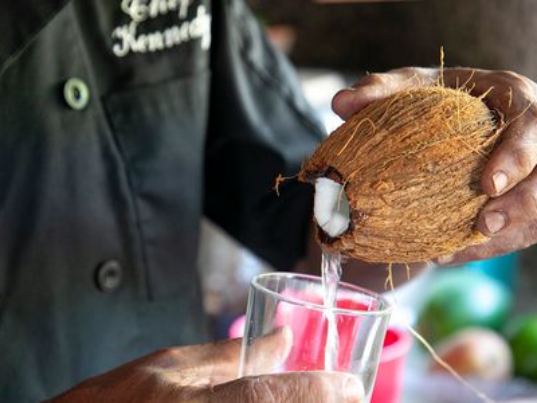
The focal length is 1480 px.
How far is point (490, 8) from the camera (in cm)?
190.8
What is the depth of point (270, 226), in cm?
112.3
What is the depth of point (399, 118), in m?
0.824
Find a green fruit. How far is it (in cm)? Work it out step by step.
Pixel: (463, 304)
Edges: (418, 319), (508, 292)
Apparent span = sqrt((508 - 418)^2 + (319 - 292)^2) = 94 px
Actual span ≈ 10.4 cm
Distance = focal length * actual span / apparent span = 1480 * 10.4 / 94 = 163.7 cm
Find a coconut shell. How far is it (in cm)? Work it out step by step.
Pixel: (410, 175)
Edges: (343, 253), (474, 97)
Apparent span = sqrt((474 - 343)^2 + (253 - 97)^2) = 204 px
Actual span ≈ 11.3 cm
Distance = focal length * actual span / apparent span = 1480 * 11.3 / 204 = 82.0 cm
